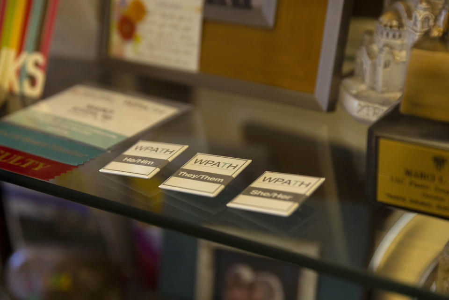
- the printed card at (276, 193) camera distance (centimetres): 53.8
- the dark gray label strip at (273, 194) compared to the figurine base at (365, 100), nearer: dark gray label strip
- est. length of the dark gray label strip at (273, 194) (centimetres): 4.4
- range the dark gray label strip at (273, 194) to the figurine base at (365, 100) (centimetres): 14.5
